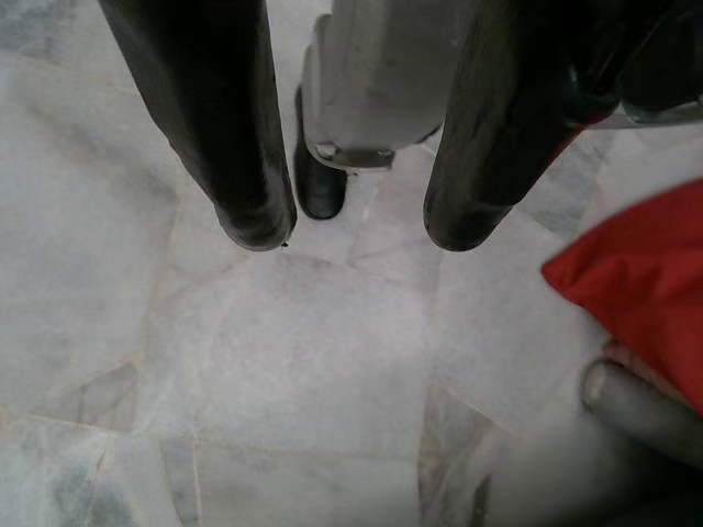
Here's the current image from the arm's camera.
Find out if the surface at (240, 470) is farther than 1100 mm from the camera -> no
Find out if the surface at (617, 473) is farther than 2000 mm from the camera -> no
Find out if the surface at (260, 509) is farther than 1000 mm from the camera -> no
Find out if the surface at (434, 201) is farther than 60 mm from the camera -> yes
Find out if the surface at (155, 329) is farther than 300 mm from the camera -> yes
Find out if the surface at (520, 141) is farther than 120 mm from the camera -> no
